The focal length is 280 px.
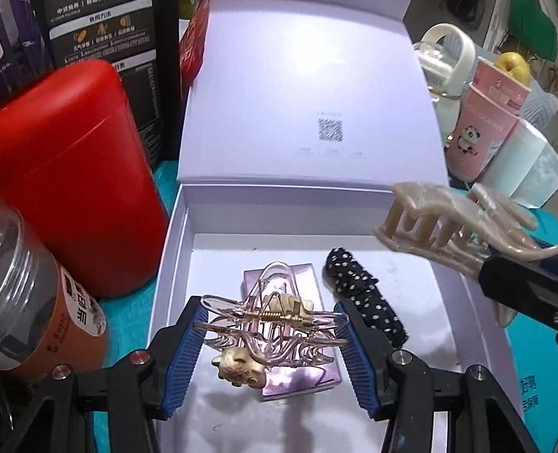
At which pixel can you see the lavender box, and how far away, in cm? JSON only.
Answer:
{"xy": [178, 268], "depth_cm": 17.5}

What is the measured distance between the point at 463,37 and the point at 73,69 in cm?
34.8

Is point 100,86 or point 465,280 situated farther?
point 465,280

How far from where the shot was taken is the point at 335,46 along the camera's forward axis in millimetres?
222

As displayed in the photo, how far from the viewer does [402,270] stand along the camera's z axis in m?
0.23

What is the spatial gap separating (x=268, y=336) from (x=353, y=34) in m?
0.28

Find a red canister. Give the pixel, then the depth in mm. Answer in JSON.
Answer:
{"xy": [73, 177], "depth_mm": 112}

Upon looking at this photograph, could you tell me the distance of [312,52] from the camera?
8.55 inches

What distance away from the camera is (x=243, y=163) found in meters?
0.19

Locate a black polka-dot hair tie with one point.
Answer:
[360,296]

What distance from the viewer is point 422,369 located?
0.07 m

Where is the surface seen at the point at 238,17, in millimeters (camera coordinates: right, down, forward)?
(-37, -206, 217)

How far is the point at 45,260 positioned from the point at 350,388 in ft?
0.66

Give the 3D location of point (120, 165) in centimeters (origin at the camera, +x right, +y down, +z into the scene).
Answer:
(-8.8, -3.5, 13.7)

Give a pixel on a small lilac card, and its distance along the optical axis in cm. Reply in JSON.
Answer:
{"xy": [301, 378], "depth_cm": 15.2}

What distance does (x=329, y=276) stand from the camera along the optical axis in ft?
0.68

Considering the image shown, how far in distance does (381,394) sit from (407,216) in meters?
0.06

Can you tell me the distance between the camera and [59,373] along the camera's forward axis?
0.06 meters

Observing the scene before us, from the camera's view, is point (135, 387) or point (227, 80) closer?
point (135, 387)

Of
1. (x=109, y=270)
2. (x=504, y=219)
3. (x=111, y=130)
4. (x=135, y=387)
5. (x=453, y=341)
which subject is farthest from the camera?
(x=453, y=341)

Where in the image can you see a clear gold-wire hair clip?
[269,328]

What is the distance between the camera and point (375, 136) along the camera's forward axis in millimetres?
210
